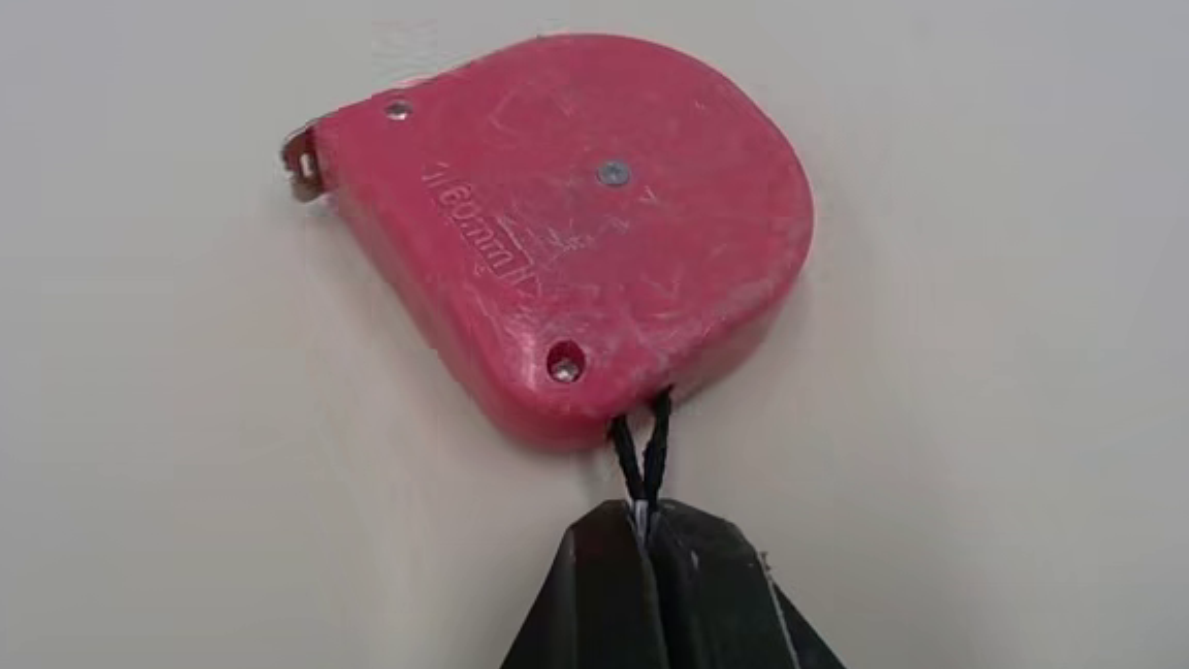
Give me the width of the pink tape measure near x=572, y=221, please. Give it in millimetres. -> 55mm
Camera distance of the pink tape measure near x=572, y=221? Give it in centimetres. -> 9.9cm
